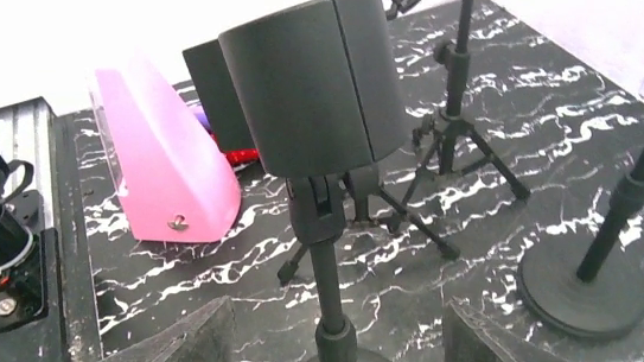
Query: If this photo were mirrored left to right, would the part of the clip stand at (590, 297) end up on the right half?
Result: no
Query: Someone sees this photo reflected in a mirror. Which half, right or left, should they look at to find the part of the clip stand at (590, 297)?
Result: left
